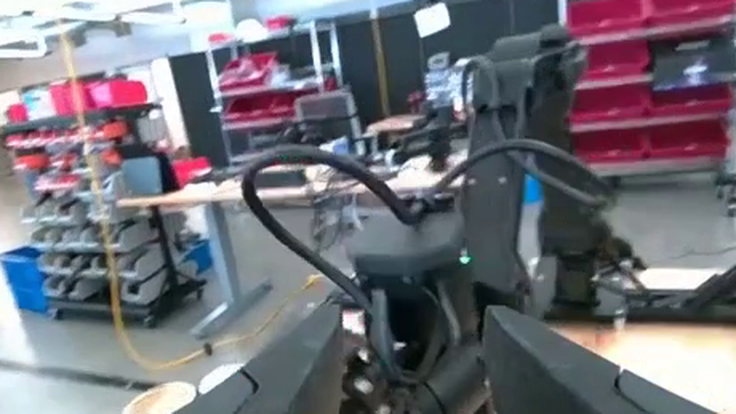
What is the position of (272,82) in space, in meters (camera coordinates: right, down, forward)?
(-0.889, -1.153, 4.917)

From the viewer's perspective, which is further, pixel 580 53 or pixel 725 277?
pixel 725 277

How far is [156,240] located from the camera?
306.3 cm

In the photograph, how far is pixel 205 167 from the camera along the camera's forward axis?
2.87 meters

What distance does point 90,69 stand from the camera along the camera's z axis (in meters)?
5.18

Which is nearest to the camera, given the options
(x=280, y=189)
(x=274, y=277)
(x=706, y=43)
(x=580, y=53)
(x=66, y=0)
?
(x=580, y=53)

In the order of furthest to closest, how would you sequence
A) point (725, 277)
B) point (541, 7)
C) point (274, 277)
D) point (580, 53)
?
point (541, 7) > point (274, 277) > point (725, 277) > point (580, 53)

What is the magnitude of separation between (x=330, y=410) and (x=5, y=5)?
5.68m

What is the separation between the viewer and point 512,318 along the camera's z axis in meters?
0.10

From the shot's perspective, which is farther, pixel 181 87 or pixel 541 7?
pixel 181 87

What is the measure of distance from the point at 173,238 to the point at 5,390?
1.16 meters

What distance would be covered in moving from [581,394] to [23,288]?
4.04 meters

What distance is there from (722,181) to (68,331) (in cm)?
443.3

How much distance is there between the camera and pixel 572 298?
2.269 ft

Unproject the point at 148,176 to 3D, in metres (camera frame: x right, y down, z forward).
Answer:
(-1.109, -0.149, 2.621)

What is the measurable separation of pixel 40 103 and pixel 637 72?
13.217ft

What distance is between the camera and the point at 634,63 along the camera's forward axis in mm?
3966

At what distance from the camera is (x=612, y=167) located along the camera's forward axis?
4.14 metres

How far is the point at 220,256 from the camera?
306.0 cm

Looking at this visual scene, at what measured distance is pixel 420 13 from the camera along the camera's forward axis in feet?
15.17

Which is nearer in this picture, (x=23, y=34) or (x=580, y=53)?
(x=580, y=53)

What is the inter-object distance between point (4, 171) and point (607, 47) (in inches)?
218.66

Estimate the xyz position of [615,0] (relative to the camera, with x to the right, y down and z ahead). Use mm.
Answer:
(1836, -1527, 3934)
